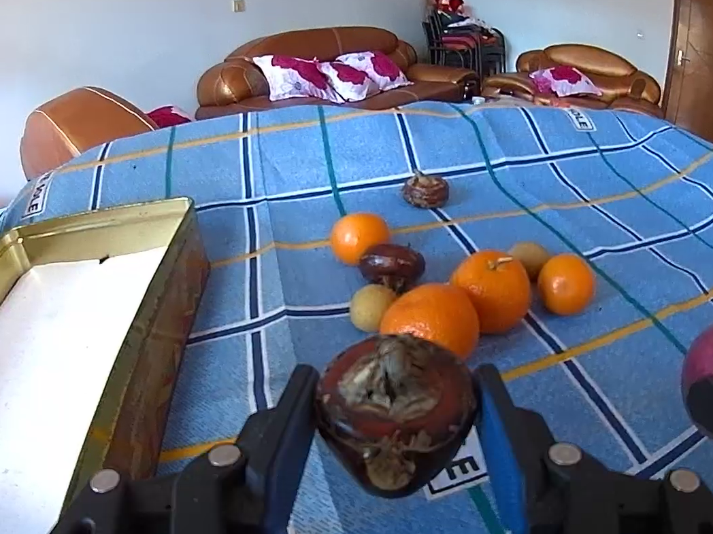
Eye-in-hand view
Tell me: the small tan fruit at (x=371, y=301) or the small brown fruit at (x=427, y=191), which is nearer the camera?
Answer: I'd say the small tan fruit.
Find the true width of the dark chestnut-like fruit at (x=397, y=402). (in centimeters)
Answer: It's about 4 centimeters across.
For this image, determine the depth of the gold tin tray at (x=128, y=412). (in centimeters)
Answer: Around 14 centimeters.
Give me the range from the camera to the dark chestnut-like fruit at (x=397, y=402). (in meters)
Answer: The camera is 0.10 meters from the dark chestnut-like fruit at (x=397, y=402).
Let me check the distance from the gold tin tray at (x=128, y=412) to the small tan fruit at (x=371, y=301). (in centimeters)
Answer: Approximately 13 centimeters.
